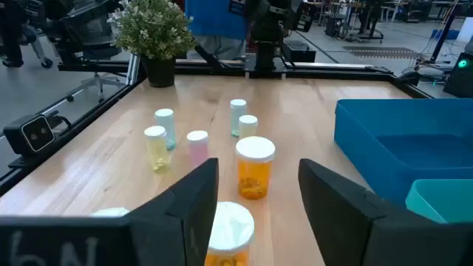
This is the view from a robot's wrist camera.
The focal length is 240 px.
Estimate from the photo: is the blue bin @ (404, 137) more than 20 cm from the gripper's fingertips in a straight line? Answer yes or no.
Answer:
Yes
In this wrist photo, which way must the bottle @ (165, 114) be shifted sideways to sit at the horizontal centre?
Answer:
Right
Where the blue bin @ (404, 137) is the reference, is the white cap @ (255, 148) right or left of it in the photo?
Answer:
Left
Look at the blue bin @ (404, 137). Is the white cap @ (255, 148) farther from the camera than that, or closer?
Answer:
Closer
